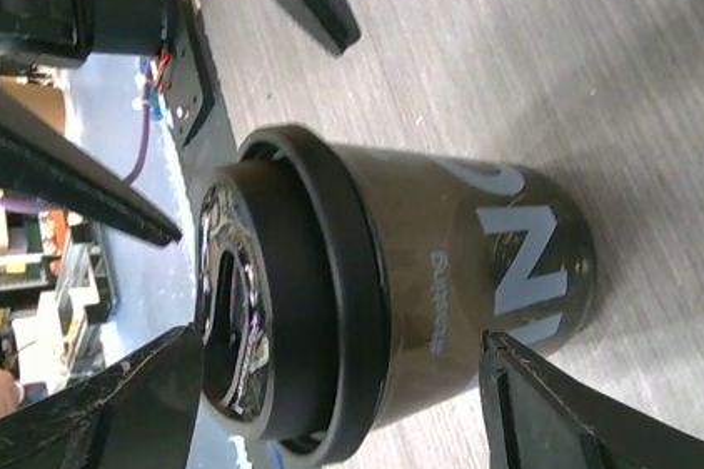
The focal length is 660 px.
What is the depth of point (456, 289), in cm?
15.6
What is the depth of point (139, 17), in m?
0.474
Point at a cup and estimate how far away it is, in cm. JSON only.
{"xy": [357, 272], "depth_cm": 14.0}
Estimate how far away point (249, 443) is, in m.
0.460
